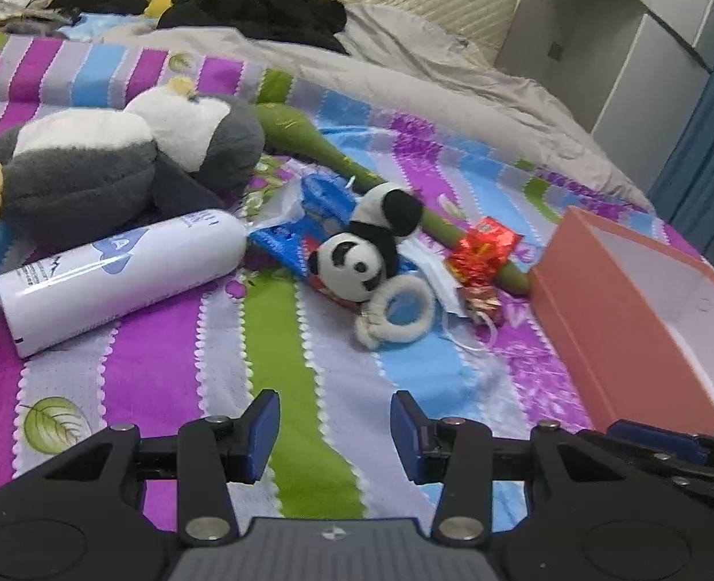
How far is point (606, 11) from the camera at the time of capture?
1.555 meters

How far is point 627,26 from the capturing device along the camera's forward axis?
4.782ft

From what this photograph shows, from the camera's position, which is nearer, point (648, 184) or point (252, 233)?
point (252, 233)

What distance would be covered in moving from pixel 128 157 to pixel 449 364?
1.034 ft

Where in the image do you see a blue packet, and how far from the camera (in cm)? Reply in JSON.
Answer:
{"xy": [297, 227], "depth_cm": 37.6}

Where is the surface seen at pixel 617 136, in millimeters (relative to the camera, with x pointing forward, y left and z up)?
(1822, -1350, 795)

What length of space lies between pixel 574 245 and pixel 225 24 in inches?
33.30

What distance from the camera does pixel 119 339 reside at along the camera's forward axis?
269 mm

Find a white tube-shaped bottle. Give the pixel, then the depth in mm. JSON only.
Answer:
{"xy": [119, 279], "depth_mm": 263}

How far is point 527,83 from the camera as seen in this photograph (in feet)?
3.984

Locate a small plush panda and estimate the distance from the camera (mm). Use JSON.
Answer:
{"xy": [366, 245], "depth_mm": 334}

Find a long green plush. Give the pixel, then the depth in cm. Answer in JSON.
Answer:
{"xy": [314, 141], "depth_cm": 54.4}

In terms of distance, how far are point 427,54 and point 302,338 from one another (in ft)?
3.145

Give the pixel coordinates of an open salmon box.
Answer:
(653, 308)

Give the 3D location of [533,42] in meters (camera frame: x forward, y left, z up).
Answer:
(1.845, -0.939, 1.298)

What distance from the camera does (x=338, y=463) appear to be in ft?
0.805

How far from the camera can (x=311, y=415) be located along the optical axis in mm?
268

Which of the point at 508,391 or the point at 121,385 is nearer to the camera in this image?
the point at 121,385

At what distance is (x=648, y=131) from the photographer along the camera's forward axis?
1.826 m

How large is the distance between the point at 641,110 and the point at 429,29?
144.1 centimetres

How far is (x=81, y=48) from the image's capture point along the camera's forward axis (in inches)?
19.81

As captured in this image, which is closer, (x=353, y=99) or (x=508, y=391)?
(x=508, y=391)
